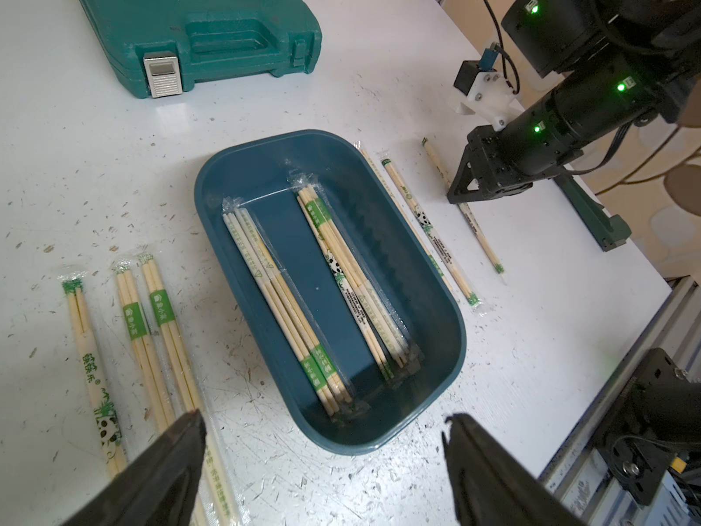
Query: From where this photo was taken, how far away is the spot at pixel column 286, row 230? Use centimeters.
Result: ~29.9cm
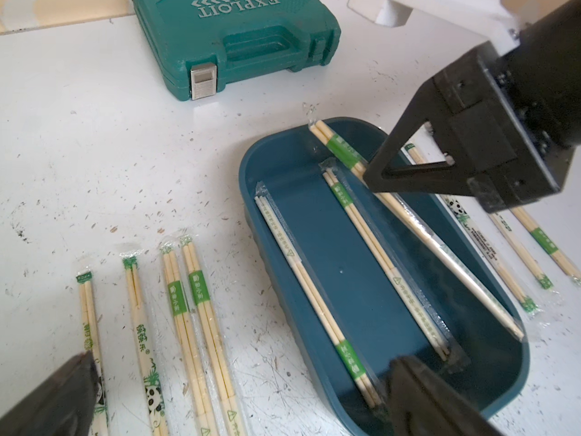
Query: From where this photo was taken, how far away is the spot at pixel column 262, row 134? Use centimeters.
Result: ~36.7cm
